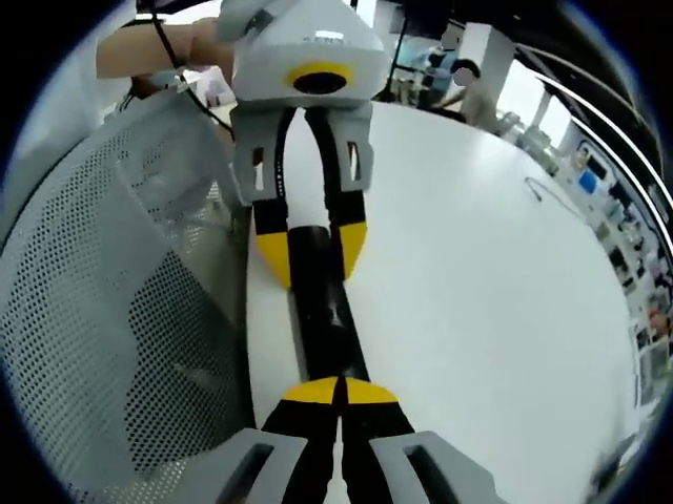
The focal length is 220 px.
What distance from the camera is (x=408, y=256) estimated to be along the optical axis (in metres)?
0.200

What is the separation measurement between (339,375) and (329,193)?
0.114 m

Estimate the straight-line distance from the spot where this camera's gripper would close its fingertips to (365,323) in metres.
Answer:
0.037

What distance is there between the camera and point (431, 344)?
15.5 centimetres

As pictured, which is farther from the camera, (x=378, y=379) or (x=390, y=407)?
(x=378, y=379)

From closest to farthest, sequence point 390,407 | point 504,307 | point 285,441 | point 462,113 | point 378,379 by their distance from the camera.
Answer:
point 285,441, point 390,407, point 378,379, point 504,307, point 462,113

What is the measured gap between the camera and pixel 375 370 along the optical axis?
142 mm

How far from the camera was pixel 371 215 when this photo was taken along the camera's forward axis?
0.226m

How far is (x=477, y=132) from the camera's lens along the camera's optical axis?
59.2 centimetres

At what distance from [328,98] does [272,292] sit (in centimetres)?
13.9

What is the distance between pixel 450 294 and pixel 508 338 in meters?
0.080

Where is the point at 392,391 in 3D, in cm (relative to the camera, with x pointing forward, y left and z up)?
(13.4, -3.8, -8.3)

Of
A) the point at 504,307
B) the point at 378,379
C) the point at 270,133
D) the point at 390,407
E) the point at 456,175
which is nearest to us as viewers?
the point at 390,407

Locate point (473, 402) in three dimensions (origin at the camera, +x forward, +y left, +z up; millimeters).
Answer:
(129, -108, -105)

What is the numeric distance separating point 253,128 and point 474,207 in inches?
11.68

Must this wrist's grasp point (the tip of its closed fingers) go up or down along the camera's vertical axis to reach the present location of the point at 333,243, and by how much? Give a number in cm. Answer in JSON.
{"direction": "up", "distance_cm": 7.5}

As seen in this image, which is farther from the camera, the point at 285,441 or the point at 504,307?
the point at 504,307

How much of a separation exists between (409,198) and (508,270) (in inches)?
5.97

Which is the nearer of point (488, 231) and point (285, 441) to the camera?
point (285, 441)

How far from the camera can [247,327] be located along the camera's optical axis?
14.9 cm

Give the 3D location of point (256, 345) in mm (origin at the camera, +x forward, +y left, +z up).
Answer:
(142, 57, -53)

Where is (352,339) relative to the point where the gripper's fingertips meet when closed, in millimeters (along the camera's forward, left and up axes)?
(7, 2, 12)

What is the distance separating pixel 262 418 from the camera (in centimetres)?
11.5

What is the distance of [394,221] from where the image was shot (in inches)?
8.88

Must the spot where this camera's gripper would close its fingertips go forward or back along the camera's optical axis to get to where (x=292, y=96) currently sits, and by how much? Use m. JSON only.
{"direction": "back", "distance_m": 0.042}

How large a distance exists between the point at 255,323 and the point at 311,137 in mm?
316

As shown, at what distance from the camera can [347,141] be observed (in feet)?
0.404
